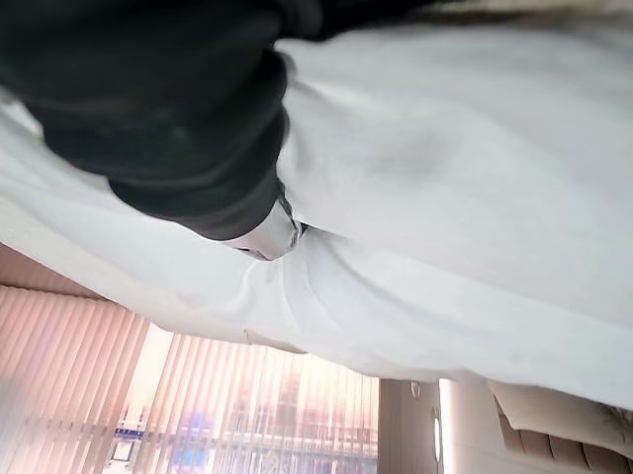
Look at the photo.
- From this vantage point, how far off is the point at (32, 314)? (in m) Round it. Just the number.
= 1.7
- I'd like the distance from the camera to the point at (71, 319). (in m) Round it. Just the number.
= 1.7
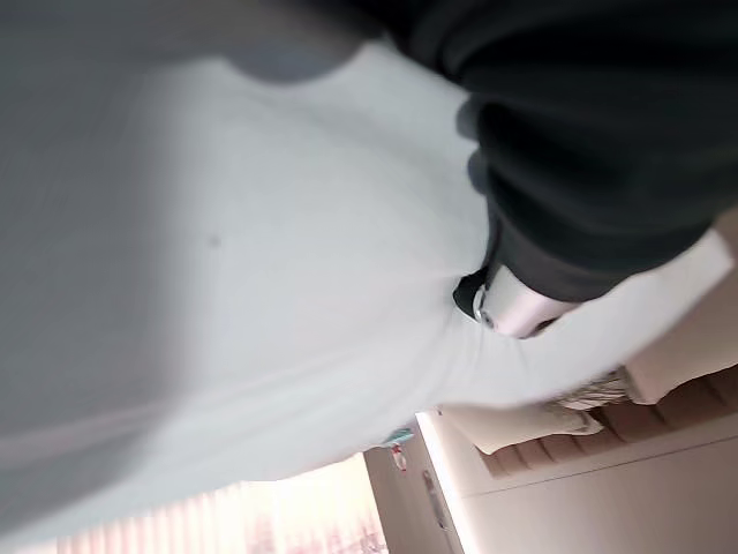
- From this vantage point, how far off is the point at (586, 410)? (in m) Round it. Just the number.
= 1.0
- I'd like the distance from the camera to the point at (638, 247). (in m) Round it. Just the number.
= 0.1
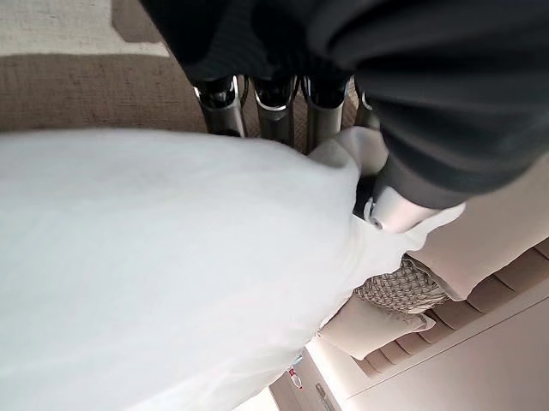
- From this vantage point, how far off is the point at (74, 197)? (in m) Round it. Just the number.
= 0.1
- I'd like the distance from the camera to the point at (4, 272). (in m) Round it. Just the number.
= 0.1
